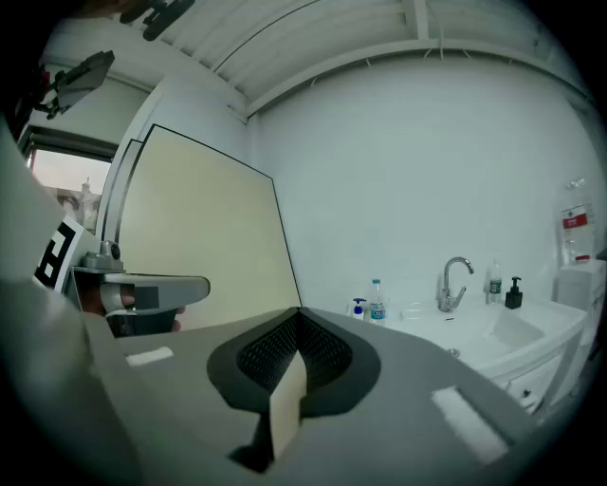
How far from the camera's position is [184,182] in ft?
1.684

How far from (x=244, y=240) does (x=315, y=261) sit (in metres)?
0.448

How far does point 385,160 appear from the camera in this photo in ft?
2.338

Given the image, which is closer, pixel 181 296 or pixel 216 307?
pixel 181 296

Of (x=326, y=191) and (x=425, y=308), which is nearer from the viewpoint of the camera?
(x=425, y=308)

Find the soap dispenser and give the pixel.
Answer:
[512, 293]

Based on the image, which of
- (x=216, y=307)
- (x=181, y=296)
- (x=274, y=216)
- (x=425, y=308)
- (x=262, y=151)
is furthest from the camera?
(x=262, y=151)

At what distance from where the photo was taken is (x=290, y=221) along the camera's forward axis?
3.333ft

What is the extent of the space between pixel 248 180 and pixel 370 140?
33.25 inches

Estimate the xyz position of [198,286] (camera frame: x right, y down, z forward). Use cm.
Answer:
(-10.6, 4.6, 12.2)

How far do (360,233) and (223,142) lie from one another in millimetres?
1347

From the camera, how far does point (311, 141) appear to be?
976mm

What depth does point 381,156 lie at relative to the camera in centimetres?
72.3

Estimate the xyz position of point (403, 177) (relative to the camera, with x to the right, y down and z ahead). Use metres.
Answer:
(0.553, -0.354, 0.662)

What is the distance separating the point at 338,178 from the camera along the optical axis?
2.823ft

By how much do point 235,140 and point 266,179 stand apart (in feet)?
2.069

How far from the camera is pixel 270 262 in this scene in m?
0.809

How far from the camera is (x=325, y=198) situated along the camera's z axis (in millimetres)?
894
